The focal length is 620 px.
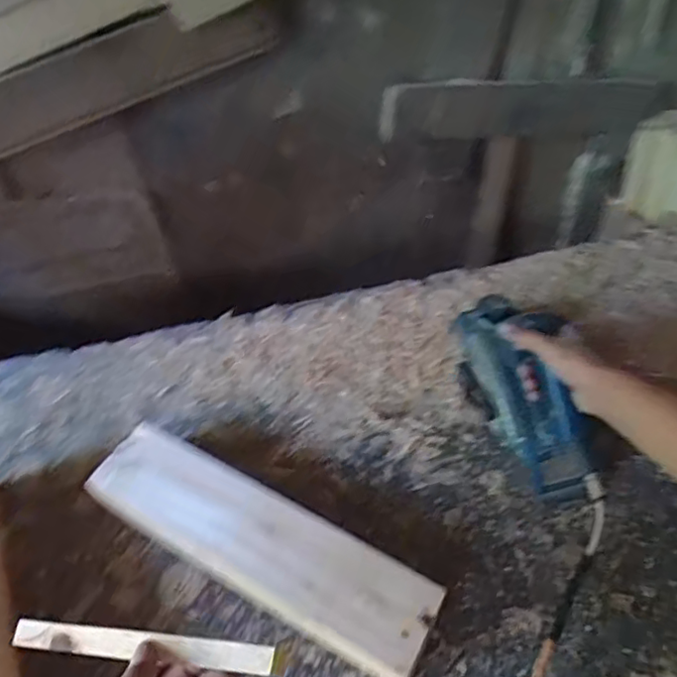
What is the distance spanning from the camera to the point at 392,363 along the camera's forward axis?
33.90 inches

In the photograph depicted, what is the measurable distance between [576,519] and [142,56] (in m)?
0.846

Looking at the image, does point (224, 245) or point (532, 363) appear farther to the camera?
point (224, 245)

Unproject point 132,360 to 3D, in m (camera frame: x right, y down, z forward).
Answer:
(-0.291, 0.031, 0.878)

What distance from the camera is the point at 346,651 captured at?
23.52 inches

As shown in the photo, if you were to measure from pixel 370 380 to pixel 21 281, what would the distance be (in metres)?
0.843

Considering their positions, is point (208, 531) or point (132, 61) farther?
point (132, 61)

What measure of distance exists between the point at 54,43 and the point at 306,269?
2.118ft

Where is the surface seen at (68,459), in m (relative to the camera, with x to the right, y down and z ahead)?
(-0.338, 0.151, 0.783)

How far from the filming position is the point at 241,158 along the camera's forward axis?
1.118m

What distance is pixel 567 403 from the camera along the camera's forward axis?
649 mm

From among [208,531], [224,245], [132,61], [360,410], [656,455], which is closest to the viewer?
[656,455]

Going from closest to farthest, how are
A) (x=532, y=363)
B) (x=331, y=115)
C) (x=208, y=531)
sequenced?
(x=208, y=531), (x=532, y=363), (x=331, y=115)

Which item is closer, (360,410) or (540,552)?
(540,552)

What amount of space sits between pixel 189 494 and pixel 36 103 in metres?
0.649

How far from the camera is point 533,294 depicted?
0.955 metres

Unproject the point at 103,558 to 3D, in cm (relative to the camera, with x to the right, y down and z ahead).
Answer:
(-26.3, 24.6, 70.1)

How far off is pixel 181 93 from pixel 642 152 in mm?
876

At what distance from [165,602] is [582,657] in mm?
429

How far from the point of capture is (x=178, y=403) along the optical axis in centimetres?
84.3

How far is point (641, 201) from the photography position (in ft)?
4.225

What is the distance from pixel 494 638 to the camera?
2.076 feet

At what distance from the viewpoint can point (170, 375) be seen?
2.850 feet
